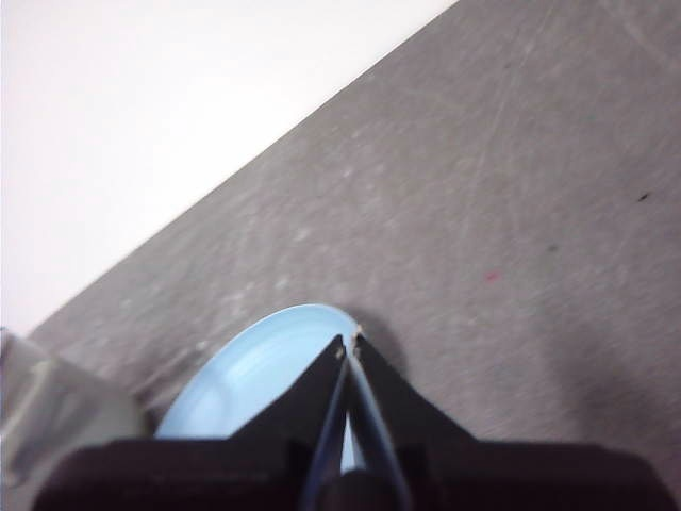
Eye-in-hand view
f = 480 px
Please compare point 221,79 and point 542,324 and say which is nearer to the camera. Answer: When point 221,79 and point 542,324 are compared by distance to the camera, the closer is point 542,324.
How far away from the viewer does point 190,371 sit? Roughly is fine. Answer: The distance between the camera and point 190,371 comes out to 44 centimetres.
At what distance from the camera does point 576,262 appear? Roughly is fine. Answer: From where the picture was taken, point 576,262 is about 25 centimetres away.
How far off is point 19,138 from point 287,118? Roughly is fine. Answer: The distance of point 287,118 from point 19,138 is about 42 centimetres.
How far off is point 576,262 from point 145,80? Roughly is fine. Answer: The actual distance between point 145,80 and point 576,262 is close to 68 centimetres.
Give an estimate of the distance between point 190,371 and point 221,79. Roughly is fine. Answer: The actual distance between point 190,371 and point 221,79 is close to 46 centimetres.
Given 99 centimetres, is point 145,80 nearer the camera than that? Return a boolean. Answer: true
Is point 287,118 less than 200 centimetres out from the lens? Return a boolean. Answer: true
